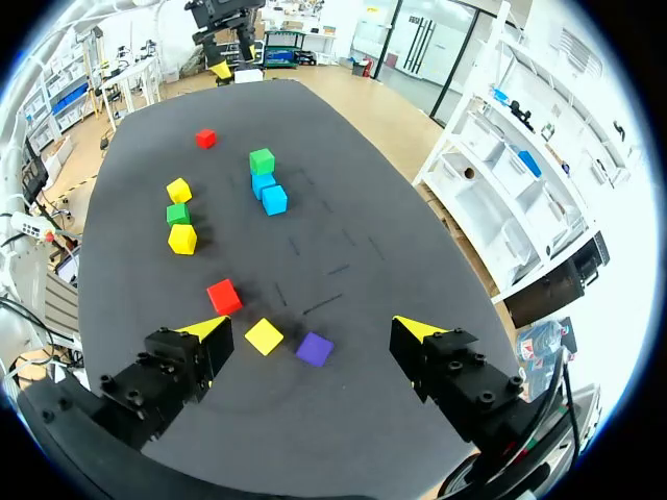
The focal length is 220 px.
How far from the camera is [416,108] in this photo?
2693 millimetres

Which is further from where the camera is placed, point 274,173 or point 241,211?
point 274,173

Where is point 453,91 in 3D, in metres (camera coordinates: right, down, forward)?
(2.141, -2.444, 2.406)

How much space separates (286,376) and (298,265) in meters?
0.15

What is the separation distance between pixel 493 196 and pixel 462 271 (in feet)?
5.19

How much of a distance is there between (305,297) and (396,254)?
0.526ft

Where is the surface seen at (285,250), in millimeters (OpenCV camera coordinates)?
(-49, 10, 305)

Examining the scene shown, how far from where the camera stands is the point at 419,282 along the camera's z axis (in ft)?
1.04

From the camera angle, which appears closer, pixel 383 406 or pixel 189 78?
pixel 383 406

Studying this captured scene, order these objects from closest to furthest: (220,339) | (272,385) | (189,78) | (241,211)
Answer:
(220,339), (272,385), (241,211), (189,78)

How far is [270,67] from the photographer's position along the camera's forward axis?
270.5 cm

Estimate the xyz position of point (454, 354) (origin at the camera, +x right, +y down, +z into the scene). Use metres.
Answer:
(0.049, 0.041, 0.062)

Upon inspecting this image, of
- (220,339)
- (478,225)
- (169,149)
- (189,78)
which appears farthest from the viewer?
(189,78)

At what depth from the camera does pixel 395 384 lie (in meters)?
0.23

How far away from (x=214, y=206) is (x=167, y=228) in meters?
0.09

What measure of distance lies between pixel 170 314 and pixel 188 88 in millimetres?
3462

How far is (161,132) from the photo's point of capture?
0.41 metres

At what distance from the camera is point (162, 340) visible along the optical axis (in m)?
0.06

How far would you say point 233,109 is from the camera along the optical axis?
1.620 ft

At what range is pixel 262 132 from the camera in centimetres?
44.7

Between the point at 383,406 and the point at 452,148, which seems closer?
the point at 383,406

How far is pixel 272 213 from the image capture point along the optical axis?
0.33 metres

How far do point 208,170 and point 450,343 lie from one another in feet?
1.40
